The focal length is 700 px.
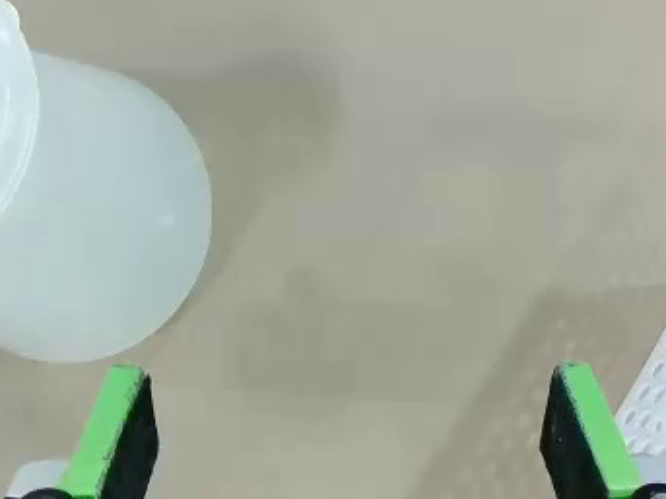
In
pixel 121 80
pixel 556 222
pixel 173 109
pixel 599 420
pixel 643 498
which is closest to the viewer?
pixel 643 498

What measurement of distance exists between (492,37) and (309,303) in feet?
0.441

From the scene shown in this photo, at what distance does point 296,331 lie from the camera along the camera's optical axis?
0.263 metres

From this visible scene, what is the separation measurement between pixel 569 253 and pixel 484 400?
0.071 meters

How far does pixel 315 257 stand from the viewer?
0.266 meters

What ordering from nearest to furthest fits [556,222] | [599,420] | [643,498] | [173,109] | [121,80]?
[643,498] < [599,420] < [121,80] < [173,109] < [556,222]

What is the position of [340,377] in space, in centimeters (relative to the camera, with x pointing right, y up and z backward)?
(0.3, -4.9, -26.6)

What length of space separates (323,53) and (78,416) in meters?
0.170

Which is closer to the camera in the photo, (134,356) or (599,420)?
(599,420)

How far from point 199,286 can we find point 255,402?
0.160ft

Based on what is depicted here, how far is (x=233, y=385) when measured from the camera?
0.259m

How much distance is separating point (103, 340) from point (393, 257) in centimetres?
11.3

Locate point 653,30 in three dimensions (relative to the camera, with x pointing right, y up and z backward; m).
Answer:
(0.152, 0.101, -0.296)

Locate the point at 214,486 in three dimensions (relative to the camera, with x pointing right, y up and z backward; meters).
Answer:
(-0.045, -0.091, -0.256)

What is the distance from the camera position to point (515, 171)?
0.281m

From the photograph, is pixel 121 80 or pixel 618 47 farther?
pixel 618 47

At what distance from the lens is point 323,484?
263mm

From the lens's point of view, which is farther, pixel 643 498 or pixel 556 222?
pixel 556 222

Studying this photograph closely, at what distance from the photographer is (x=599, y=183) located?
0.288m

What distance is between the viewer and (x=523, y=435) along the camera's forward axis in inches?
10.94

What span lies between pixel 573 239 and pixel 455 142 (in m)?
0.066

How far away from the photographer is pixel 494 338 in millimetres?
277

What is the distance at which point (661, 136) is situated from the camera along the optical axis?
29.5 cm
